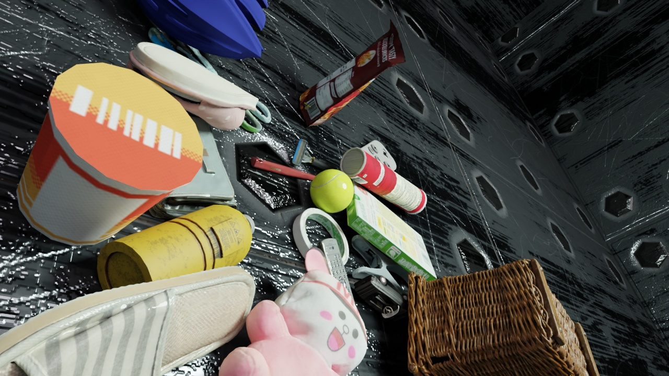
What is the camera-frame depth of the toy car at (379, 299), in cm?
67.9
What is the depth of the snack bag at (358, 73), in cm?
82.3
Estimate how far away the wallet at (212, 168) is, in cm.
54.5
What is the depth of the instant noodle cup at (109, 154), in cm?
41.6
